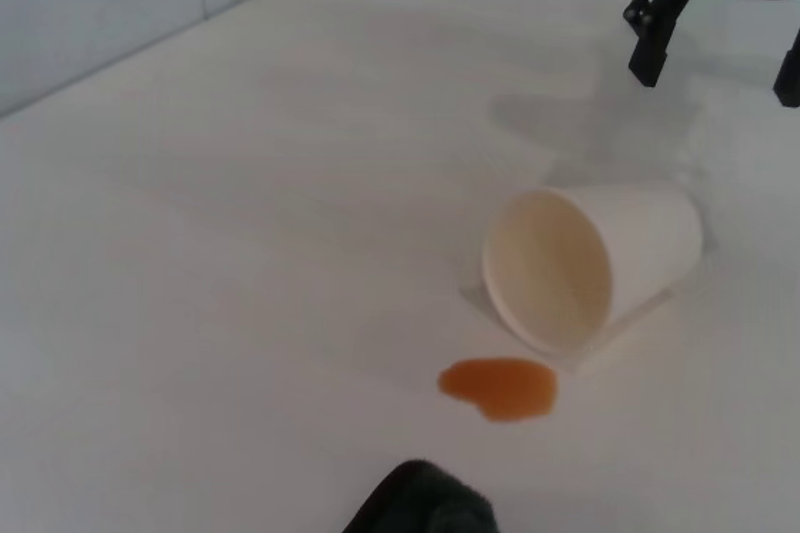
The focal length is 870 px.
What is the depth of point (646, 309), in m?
0.405
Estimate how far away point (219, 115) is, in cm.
53.2
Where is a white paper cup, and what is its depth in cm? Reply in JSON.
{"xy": [579, 257], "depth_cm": 38.1}
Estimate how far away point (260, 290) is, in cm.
39.8
